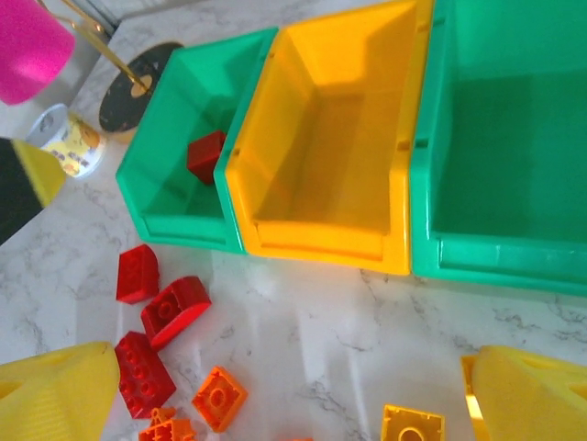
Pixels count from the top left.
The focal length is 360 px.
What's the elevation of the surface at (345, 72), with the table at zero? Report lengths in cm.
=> Its height is 2.9 cm.
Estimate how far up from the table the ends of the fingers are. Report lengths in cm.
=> I'd estimate 15.6 cm.
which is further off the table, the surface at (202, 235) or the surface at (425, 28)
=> It's the surface at (425, 28).
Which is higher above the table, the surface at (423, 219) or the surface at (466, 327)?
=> The surface at (423, 219) is higher.
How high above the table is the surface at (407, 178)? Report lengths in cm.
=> It's 7.7 cm up.
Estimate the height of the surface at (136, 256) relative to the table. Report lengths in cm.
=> Its height is 2.2 cm.
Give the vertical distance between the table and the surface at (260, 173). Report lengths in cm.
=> Its height is 5.9 cm.
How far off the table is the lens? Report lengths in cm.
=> It's 24.6 cm up.
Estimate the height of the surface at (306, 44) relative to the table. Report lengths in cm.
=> Its height is 6.4 cm.
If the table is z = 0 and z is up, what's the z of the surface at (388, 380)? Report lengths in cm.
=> It's 0.0 cm up.
